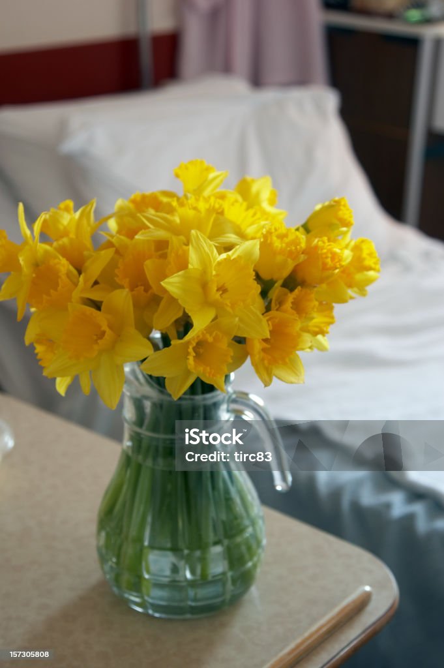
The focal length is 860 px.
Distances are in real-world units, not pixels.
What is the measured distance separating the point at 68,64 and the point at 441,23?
123 centimetres

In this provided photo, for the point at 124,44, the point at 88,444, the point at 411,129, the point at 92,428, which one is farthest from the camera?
the point at 411,129

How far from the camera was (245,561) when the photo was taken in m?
0.78

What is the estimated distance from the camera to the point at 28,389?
5.44ft

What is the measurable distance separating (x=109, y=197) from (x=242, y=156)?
0.36m

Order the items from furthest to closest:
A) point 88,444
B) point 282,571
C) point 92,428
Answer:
point 92,428
point 88,444
point 282,571

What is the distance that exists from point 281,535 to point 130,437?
25 cm

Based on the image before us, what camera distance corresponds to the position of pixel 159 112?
69.2 inches

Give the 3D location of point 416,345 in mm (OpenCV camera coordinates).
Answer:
(368, 22, 1624)

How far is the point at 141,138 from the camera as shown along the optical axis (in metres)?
1.68

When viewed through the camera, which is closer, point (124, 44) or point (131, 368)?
point (131, 368)

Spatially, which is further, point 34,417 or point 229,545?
point 34,417

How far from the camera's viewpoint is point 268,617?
794mm

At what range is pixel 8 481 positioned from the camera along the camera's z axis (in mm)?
991

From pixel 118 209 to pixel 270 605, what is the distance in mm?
393

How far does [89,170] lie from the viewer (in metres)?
1.59

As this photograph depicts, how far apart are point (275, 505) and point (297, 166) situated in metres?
0.89

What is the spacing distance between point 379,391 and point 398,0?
1756 mm

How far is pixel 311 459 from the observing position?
4.26ft

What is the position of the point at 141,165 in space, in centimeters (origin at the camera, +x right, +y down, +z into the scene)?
(-15, -32, 165)

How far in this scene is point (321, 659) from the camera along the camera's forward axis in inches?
30.1

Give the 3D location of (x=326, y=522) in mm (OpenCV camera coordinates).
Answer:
(149, 267, 1216)

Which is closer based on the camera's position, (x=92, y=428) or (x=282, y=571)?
(x=282, y=571)
